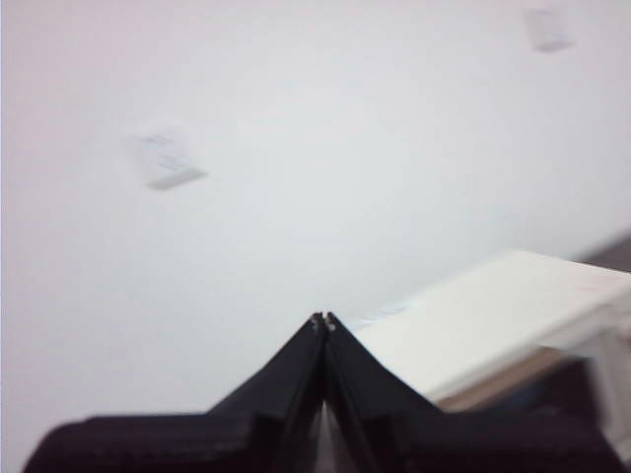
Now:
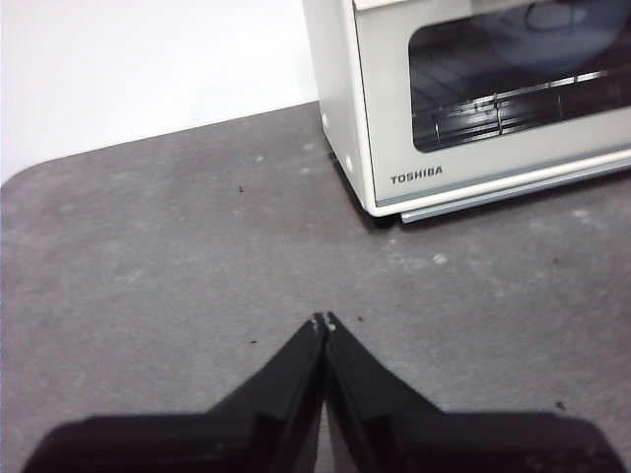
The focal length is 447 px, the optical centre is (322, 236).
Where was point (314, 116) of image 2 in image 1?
hidden
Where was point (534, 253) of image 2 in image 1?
out of view
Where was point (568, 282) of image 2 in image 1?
out of view
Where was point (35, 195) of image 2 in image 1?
out of view
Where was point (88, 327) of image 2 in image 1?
out of view
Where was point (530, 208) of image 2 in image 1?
out of view
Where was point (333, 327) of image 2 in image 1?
on the gripper
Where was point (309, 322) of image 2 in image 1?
on the gripper
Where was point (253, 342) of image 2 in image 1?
out of view
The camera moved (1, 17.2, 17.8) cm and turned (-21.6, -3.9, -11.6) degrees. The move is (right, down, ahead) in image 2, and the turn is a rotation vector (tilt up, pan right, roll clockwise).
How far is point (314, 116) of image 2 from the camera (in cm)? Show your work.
Same point in image 1: hidden, so can't triangulate
Estimated depth ≈ 67.6 cm
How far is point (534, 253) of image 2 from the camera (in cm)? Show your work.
Same point in image 1: out of view, so can't triangulate
Estimated depth ≈ 33.0 cm
